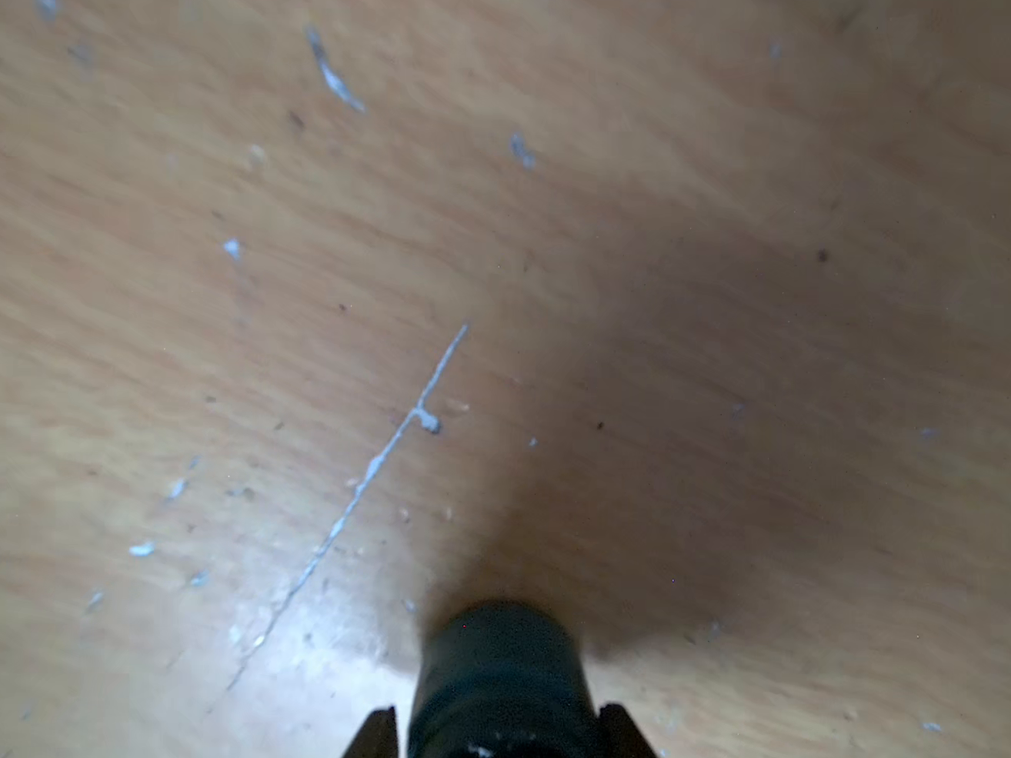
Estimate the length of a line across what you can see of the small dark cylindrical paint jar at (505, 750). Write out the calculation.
Physical span ≈ 3.0 cm
Edge pixels: (409, 752), (603, 749)
Span in pixels = √((603 − 409)² + (752 − 749)²) = 194 px
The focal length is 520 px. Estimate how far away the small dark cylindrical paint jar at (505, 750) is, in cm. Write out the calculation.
Distance from the camera = focal length × physical span / span in pixels = 520 × 3.0 / 194 = 8.0 cm
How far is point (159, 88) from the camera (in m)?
0.083
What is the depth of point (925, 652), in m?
0.108
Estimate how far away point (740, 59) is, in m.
0.084
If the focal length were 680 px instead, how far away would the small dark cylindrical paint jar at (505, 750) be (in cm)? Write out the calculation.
Distance from the camera = focal length × physical span / span in pixels = 680 × 3.0 / 194 = 10.5 cm
